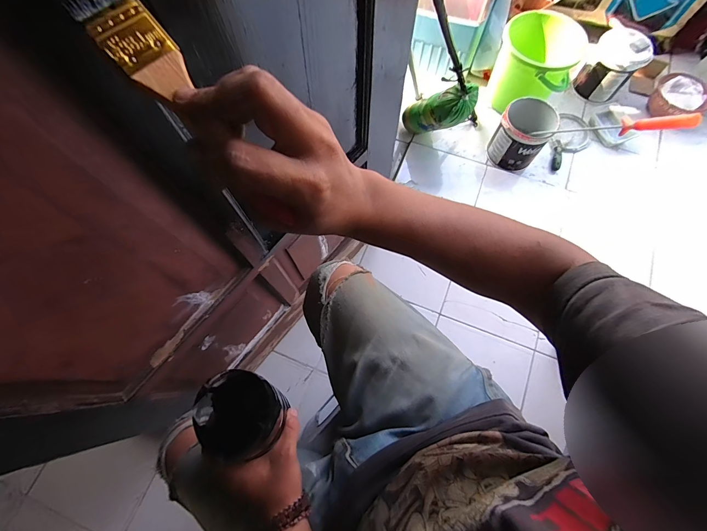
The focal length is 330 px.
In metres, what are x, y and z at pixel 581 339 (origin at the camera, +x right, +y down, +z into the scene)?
(0.177, 0.057, 0.253)

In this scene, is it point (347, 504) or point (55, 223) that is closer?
point (55, 223)

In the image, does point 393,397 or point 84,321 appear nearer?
point 84,321

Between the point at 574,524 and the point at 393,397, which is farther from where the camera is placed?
the point at 393,397

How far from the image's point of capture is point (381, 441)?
1.310 ft

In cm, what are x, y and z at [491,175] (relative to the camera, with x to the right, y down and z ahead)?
(50.8, -33.2, 120.5)

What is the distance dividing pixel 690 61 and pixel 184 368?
2.13 metres

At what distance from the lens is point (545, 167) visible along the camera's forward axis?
1.22 m

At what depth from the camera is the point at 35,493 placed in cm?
87.2

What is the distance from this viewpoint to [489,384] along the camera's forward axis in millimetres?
437

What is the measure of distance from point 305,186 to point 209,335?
20.42 inches

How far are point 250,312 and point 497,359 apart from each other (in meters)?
0.72

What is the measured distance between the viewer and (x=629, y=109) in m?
1.28

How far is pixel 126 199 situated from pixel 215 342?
1.337 ft

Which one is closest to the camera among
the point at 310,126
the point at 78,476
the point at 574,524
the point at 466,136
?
the point at 310,126

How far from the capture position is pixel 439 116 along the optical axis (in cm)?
102.2

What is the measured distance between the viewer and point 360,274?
0.55 metres

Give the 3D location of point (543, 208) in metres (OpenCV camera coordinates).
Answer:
(0.729, -0.217, 1.251)

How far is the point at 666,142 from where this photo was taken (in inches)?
50.77

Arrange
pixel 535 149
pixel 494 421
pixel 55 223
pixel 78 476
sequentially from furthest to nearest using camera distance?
pixel 535 149, pixel 78 476, pixel 494 421, pixel 55 223

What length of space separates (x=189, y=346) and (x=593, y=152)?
1.51m

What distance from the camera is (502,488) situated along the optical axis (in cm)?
25.3

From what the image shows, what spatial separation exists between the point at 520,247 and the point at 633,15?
180.2cm
